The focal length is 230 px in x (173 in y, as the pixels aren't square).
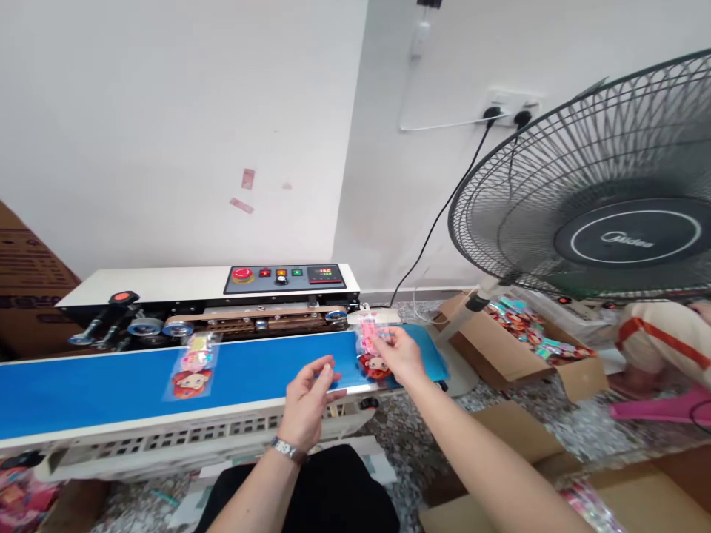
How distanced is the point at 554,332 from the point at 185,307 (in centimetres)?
122.7

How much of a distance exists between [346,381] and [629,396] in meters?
1.192

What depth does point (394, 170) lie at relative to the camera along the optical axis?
68.8 cm

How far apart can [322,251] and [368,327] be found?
0.937ft

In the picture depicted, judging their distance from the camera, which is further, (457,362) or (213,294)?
(457,362)

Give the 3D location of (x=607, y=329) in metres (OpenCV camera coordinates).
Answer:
(0.992, 0.332, 1.010)

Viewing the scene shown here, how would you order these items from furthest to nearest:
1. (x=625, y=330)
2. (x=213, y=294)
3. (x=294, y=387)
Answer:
(x=625, y=330) → (x=213, y=294) → (x=294, y=387)

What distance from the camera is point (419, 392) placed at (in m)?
0.337

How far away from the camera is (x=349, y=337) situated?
1.621 ft

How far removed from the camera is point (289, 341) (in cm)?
45.7

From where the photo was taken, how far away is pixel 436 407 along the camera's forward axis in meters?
0.320

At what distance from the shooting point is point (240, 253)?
56.2 centimetres

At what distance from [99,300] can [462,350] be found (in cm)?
111.6

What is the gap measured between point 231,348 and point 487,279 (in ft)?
2.082

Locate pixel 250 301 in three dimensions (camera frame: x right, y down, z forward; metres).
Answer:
(-0.215, 0.096, 0.461)

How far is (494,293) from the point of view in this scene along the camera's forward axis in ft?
2.181

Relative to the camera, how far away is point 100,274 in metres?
0.432

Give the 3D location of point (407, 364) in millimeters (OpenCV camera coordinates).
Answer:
(79, 203, 371)

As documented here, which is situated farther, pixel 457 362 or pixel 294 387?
pixel 457 362

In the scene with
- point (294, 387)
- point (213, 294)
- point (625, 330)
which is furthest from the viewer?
point (625, 330)

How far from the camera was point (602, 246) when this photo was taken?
347 mm

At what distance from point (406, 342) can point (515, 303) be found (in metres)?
0.770
